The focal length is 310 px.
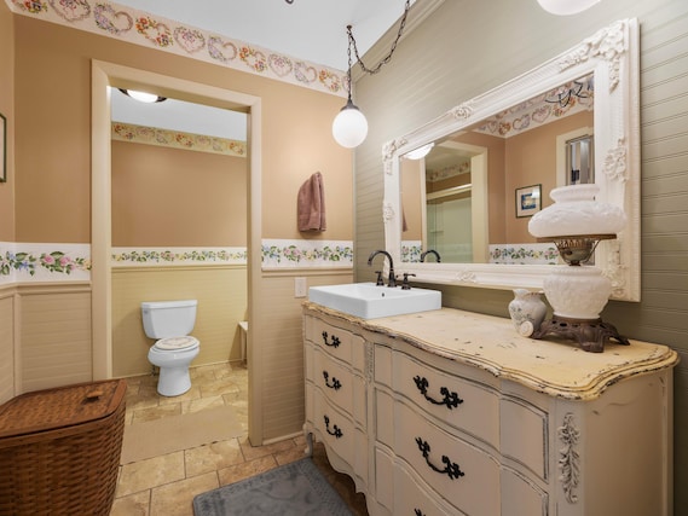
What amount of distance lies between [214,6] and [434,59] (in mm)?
1194

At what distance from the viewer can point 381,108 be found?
2021 mm

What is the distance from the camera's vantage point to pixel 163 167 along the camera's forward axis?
3.09 meters

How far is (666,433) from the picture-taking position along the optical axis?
34.0 inches

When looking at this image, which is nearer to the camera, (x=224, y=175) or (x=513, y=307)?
(x=513, y=307)

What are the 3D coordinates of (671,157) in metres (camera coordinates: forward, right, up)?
(0.89, 0.90, 0.28)

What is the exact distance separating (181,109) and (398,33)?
1957 mm

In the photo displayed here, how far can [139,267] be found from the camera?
2957 millimetres

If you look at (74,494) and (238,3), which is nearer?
(74,494)

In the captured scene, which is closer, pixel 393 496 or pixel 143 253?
pixel 393 496

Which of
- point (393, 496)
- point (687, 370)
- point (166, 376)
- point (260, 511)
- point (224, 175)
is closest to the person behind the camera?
point (687, 370)

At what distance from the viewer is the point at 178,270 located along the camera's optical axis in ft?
10.3

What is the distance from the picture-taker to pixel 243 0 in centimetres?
155

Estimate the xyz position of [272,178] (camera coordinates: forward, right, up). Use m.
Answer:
(2.00, -0.48, 0.53)

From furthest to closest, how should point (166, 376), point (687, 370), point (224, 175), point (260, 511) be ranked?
point (224, 175)
point (166, 376)
point (260, 511)
point (687, 370)

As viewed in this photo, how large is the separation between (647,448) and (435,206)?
1.16 meters

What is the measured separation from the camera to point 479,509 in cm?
83

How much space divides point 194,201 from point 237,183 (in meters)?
0.53

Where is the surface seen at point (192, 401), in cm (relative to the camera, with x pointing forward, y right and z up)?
(249, -126, -120)

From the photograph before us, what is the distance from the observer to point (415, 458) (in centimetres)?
105

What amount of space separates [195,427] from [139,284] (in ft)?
5.24

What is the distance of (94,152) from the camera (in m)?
1.54

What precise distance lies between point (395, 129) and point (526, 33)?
30.8 inches
